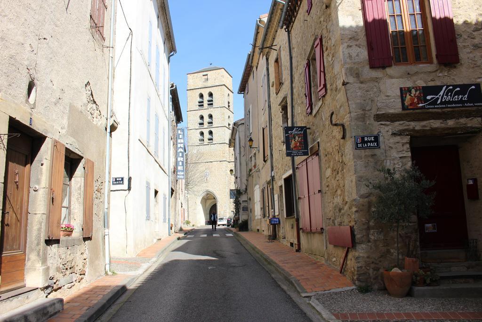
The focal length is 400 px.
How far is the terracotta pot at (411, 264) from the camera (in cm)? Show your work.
Edge pixels: (404, 264), (419, 264)
Real span ≈ 22.8 cm
Span in the image = 419 - 404 = 15 px
Distance from the camera = focal length × real span / span in the image = 400 × 22.8 / 15 = 608.0 cm
